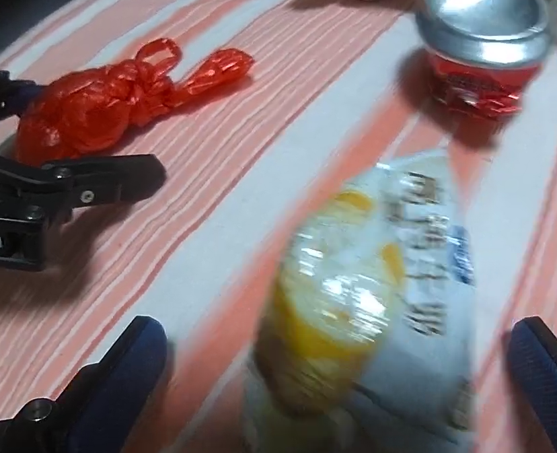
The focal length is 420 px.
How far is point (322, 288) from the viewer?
0.08 m

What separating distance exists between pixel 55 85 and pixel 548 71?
0.802ft

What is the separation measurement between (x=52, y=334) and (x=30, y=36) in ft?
1.21

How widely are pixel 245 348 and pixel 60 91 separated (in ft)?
0.48

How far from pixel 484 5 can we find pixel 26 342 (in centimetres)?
21.4

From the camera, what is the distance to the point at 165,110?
18.9 centimetres

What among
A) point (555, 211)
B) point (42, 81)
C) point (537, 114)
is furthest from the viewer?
point (42, 81)

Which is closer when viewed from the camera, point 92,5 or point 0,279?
point 0,279

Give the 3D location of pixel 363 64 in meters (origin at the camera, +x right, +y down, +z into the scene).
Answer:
(0.040, -0.078, 0.187)

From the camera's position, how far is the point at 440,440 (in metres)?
0.08

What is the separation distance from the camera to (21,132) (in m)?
0.17

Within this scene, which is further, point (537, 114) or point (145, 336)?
point (537, 114)

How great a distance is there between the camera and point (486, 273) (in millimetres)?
113

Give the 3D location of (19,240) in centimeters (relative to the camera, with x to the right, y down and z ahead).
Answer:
(-8.2, 0.5, 11.2)

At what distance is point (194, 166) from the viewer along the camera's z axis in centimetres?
16.8

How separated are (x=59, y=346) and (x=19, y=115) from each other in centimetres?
12.4

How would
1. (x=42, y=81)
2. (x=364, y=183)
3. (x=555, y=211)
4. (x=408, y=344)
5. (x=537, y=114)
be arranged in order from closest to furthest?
(x=408, y=344)
(x=364, y=183)
(x=555, y=211)
(x=537, y=114)
(x=42, y=81)

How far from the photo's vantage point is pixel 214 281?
134mm

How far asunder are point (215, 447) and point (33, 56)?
0.36m

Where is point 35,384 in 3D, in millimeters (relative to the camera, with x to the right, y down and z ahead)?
(-89, 57, 124)

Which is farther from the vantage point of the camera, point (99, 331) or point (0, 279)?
point (0, 279)

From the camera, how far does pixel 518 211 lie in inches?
4.81

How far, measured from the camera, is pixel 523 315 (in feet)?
0.34
